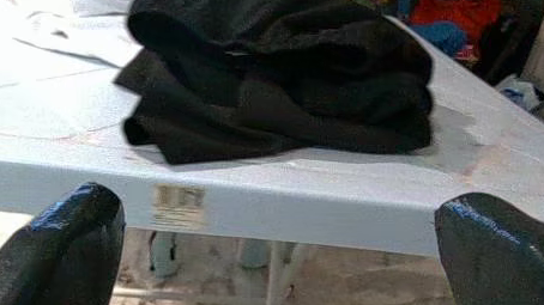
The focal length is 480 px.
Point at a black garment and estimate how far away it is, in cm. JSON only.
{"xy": [279, 77], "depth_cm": 36.2}
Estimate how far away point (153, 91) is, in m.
0.351
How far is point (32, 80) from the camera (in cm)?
42.8
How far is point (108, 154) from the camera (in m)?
0.322
